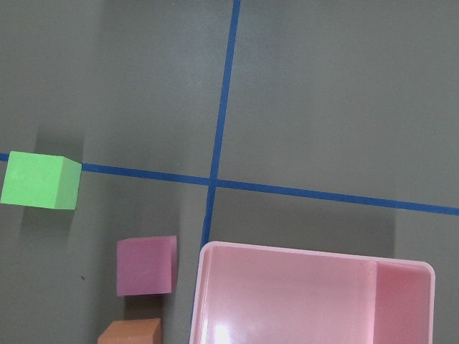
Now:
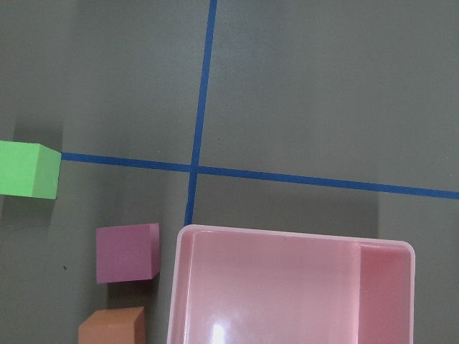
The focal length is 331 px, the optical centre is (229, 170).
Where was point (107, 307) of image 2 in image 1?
[124, 318]
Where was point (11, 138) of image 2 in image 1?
[33, 149]
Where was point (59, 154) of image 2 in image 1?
[80, 165]
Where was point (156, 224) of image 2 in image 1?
[174, 237]
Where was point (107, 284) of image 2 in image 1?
[125, 296]
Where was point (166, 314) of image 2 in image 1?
[182, 327]
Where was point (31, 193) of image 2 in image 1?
[54, 205]
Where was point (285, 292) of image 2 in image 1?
[301, 307]
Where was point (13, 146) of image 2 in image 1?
[38, 158]
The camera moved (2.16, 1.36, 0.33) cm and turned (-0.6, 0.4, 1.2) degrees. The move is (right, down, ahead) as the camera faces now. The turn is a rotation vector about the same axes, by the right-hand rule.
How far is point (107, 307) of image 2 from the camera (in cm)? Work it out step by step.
In image 1: (124, 318)
Lens distortion: small
Without the rotation = (124, 318) rotated by (0.6, -0.4, -1.2) degrees = (125, 316)
Shift in x = 125 - 107 = 18 px
Pixels from centre = 125 - 229 = -104 px
Depth = (focal length × move right - pixels from centre × move ahead) / shift = (331 × 2.16 - (-104) × 0.33) / 18 = (714.96 - (-34.32)) / 18 = 749.28 / 18 = 41.6 cm
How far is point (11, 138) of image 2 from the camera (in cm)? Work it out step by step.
In image 1: (33, 149)
Lens distortion: small
Without the rotation = (33, 149) rotated by (0.6, -0.4, -1.2) degrees = (29, 150)
Shift in x = 29 - 11 = 18 px
Pixels from centre = 29 - 229 = -200 px
Depth = (focal length × move right - pixels from centre × move ahead) / shift = (331 × 2.16 - (-200) × 0.33) / 18 = (714.96 - (-66)) / 18 = 780.96 / 18 = 43.4 cm
